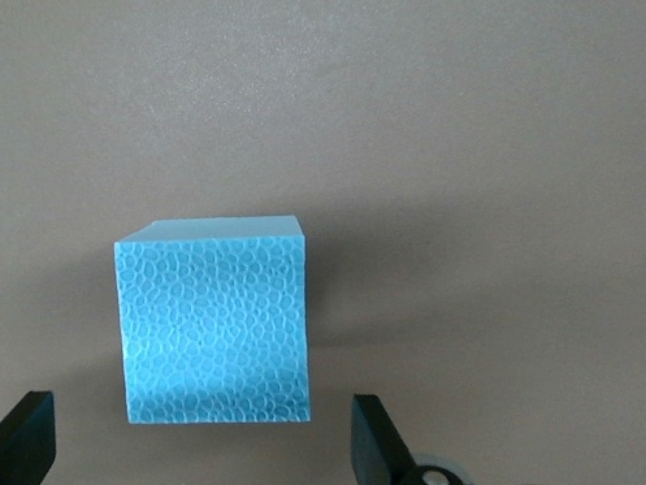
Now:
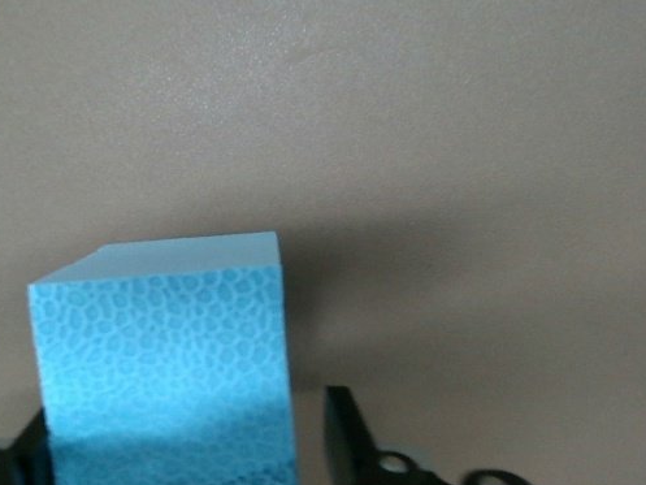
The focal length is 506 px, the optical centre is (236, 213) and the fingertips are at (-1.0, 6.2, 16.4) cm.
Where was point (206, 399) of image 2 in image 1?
[243, 334]
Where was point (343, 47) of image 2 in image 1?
[362, 64]
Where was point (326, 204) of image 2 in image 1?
[345, 191]
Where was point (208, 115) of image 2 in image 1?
[251, 117]
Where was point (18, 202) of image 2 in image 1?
[93, 185]
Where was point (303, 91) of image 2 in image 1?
[329, 99]
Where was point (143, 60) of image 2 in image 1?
[199, 71]
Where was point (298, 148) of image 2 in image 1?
[323, 145]
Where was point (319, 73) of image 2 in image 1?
[341, 84]
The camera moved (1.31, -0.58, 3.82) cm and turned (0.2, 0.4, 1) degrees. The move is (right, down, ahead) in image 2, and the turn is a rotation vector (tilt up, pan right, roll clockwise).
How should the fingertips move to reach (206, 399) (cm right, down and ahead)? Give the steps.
Match in image 1: (243, 334)
Lens distortion: small
Without the rotation = (243, 334) rotated by (-0.2, -0.4, -1) degrees = (242, 336)
Disparity in y = 336 − 399 = -63 px
Pixels from centre = 336 − 213 = 123 px
Depth = (focal length × move down − pixels from centre × move ahead) ÷ disparity = (506 × (-0.58) − 123 × 3.82) ÷ (-63) = (-293.48 − 469.86) ÷ (-63) = -763.34 ÷ (-63) = 12.1 cm
Right of the camera = (x − centre x) × depth ÷ focal length = (206 − 236) × 12.1 ÷ 506 = -0.7 cm
Down from the camera = (y − centre y) × depth ÷ focal length = (399 − 213) × 12.1 ÷ 506 = 4.4 cm
From the fingertips = (right, down, depth) − fingertips = (-0.7, 4.4, 12.1) − (-1.0, 6.2, 16.4) = (0.3, -1.8, -4.3) cm
If I closed now, would that point be between the fingertips? no
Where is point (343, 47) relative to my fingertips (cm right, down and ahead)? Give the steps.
Match in image 1: (362, 64)
Lens distortion: small
Without the rotation = (362, 64) rotated by (-0.2, -0.4, -1) degrees = (356, 64)
Disparity in y = 64 − 47 = 17 px
Pixels from centre = 64 − 213 = -149 px
Depth = (focal length × move down − pixels from centre × move ahead) ÷ disparity = (506 × (-0.58) − (-149) × 3.82) ÷ 17 = (-293.48 − (-569.18)) ÷ 17 = 275.7 ÷ 17 = 16.2 cm
Right of the camera = (x − centre x) × depth ÷ focal length = (343 − 236) × 16.2 ÷ 506 = 3.4 cm
Down from the camera = (y − centre y) × depth ÷ focal length = (47 − 213) × 16.2 ÷ 506 = -5.3 cm
From the fingertips = (right, down, depth) − fingertips = (3.4, -5.3, 16.2) − (-1.0, 6.2, 16.4) = (4.4, -11.5, -0.2) cm
If I closed now, would that point be between the fingertips? no
